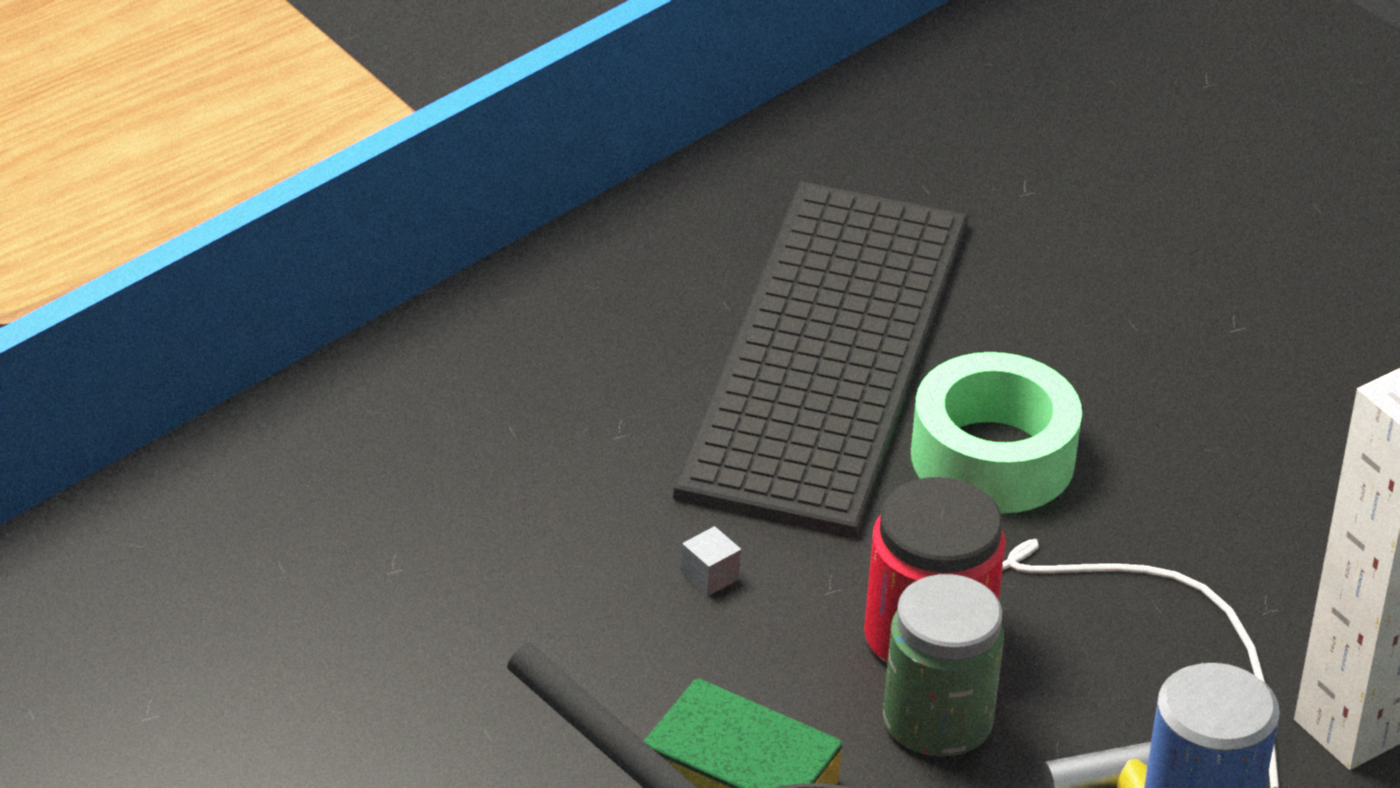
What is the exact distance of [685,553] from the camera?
113.00 inches

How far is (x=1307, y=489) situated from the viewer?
2.98 meters

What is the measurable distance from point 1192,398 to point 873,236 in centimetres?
27.2

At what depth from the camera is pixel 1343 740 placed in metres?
2.77

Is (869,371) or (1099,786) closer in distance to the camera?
(1099,786)

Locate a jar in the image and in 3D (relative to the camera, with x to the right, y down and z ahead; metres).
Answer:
(943, 665), at (0.155, 0.173, 2.707)

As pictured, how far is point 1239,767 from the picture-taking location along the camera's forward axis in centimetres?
230.4

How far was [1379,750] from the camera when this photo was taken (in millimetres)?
2781

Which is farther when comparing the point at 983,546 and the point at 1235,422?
the point at 1235,422

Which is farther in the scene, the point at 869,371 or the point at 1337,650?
the point at 869,371

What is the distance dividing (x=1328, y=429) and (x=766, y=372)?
1.317ft

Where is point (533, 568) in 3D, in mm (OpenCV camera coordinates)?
(-113, 118, 2884)

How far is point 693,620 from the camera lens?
285.3 cm

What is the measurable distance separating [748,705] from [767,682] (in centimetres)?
7.1

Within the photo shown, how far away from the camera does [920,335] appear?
3.06m

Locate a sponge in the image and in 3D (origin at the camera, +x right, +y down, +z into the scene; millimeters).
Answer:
(741, 743), at (26, 223, 2716)

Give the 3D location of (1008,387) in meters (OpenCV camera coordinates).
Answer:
(0.217, -0.005, 2.994)

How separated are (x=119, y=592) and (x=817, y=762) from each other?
19.49 inches

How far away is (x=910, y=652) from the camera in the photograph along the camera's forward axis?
8.907 ft
